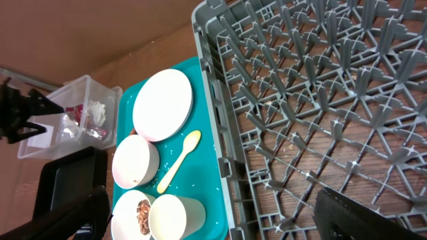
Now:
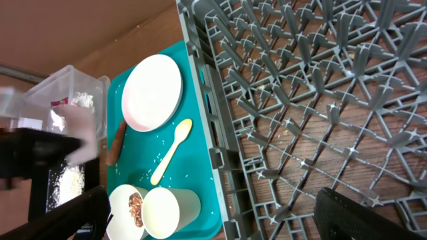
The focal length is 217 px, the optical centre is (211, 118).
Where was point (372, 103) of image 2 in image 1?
[373, 121]
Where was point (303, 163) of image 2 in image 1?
[307, 174]
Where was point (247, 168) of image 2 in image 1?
[252, 179]
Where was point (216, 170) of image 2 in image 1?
[224, 178]
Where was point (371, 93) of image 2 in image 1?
[372, 112]
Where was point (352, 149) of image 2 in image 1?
[354, 163]
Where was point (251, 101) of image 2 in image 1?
[258, 115]
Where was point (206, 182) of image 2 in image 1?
[212, 192]
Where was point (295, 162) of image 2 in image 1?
[299, 175]
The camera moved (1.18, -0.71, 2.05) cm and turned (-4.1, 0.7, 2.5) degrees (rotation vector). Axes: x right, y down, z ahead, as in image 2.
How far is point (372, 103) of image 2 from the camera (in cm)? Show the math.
In image 1: (373, 121)
Lens distortion: small
Corrected for the turn = (373, 121) rotated by (4.1, -0.7, -2.5) degrees = (369, 99)
Shift in y = 99 − 103 = -4 px, too small to triangulate
Depth ≈ 27.3 cm
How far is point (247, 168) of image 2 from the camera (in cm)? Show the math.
In image 1: (252, 179)
Lens distortion: small
Corrected for the turn = (252, 179) rotated by (4.1, -0.7, -2.5) degrees = (251, 161)
Shift in y = 161 − 168 = -7 px, too small to triangulate
Depth ≈ 36.0 cm
